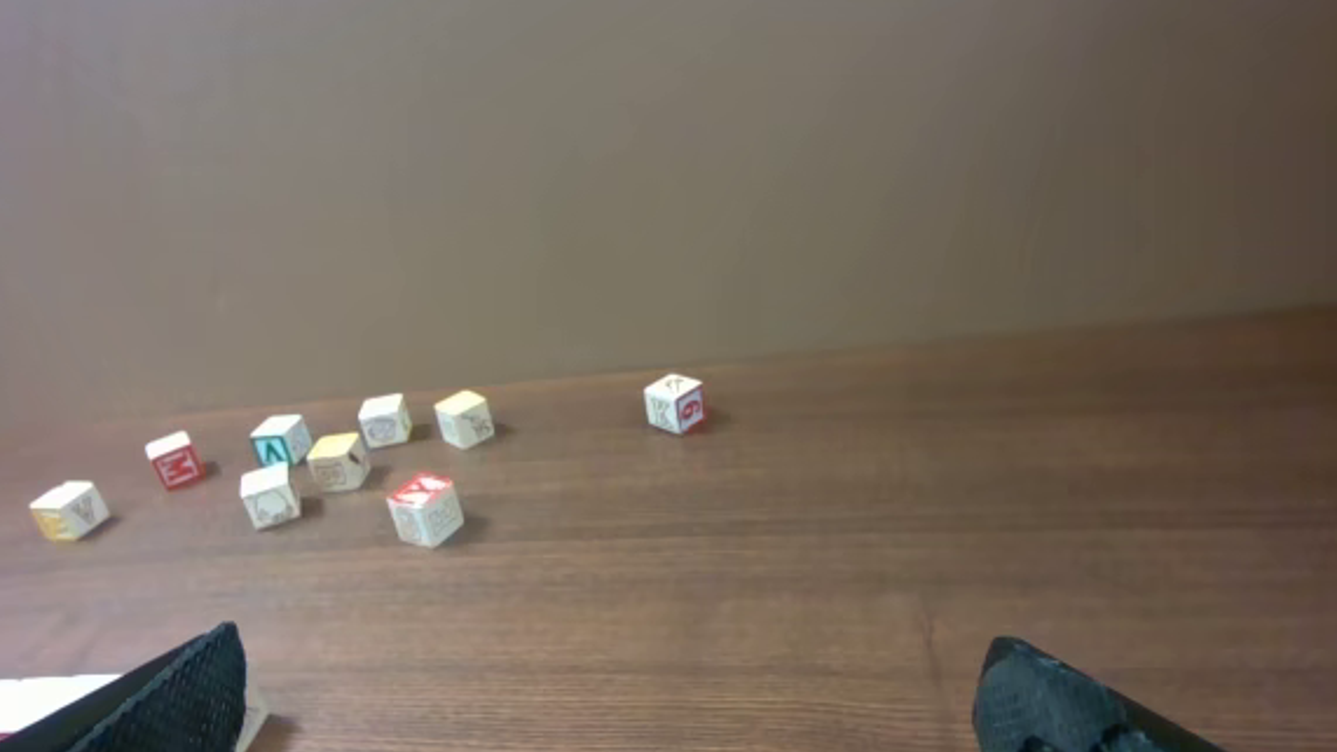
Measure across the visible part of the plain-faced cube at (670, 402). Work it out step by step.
True span ≈ 4.1 cm
Edge pixels: (645, 402), (703, 402)
Span in the image = 703 - 645 = 58 px
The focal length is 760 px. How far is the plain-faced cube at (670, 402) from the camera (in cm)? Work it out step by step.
Distance = focal length × true span / span in the image = 760 × 4.1 / 58 = 53.7 cm
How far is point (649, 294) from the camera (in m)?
0.615
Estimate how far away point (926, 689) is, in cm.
30.7
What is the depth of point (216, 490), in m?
0.567
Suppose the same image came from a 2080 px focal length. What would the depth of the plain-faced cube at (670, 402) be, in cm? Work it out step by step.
Distance = focal length × true span / span in the image = 2080 × 4.1 / 58 = 147.0 cm
